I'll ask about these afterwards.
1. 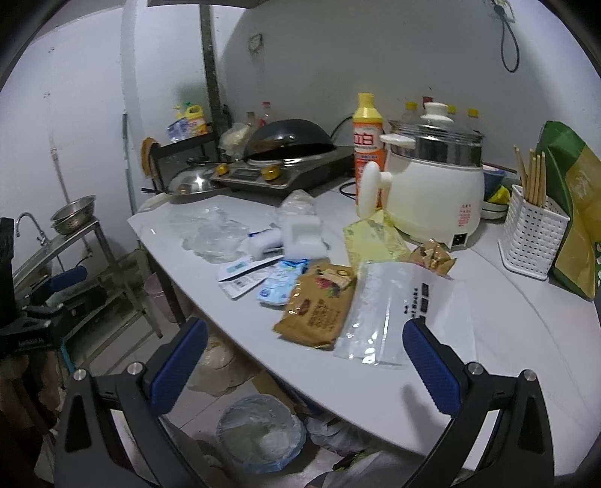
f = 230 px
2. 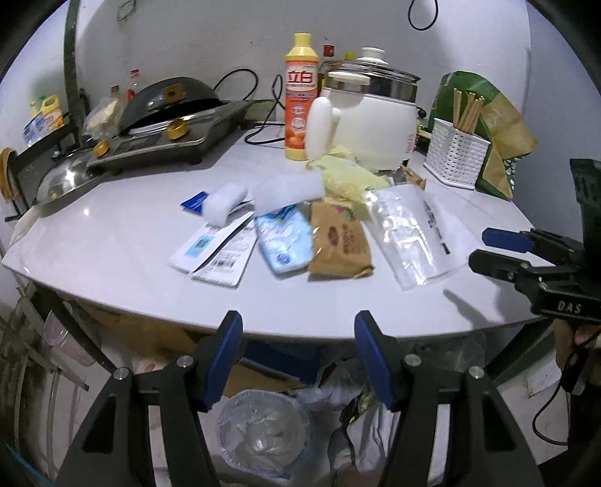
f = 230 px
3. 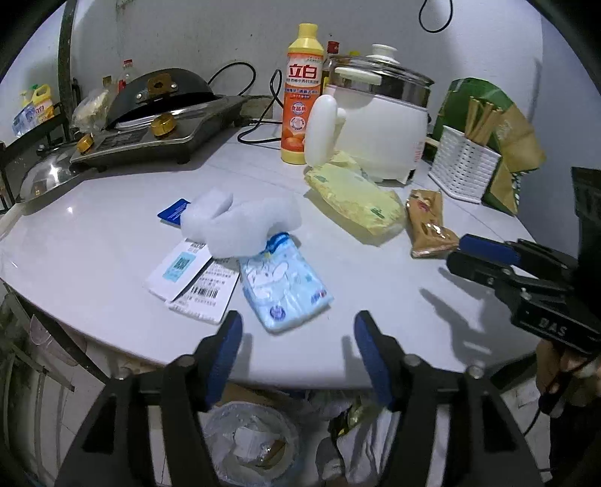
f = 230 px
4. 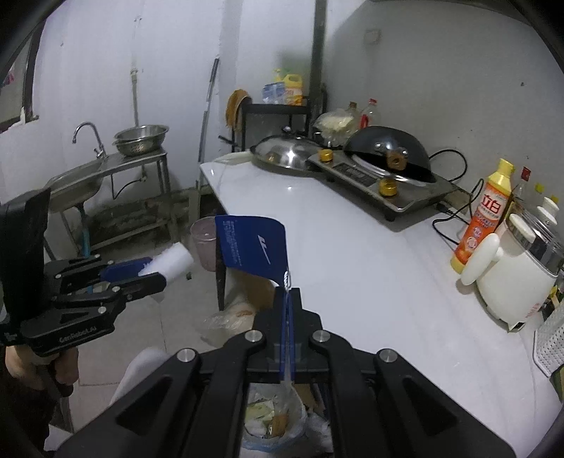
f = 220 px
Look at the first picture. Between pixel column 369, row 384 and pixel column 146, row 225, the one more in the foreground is pixel column 369, row 384.
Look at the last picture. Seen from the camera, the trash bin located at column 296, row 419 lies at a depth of 46.0 centimetres.
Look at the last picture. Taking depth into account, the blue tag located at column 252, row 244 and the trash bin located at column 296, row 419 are 61.5 centimetres apart.
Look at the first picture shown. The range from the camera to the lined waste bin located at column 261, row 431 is 56.1 centimetres.
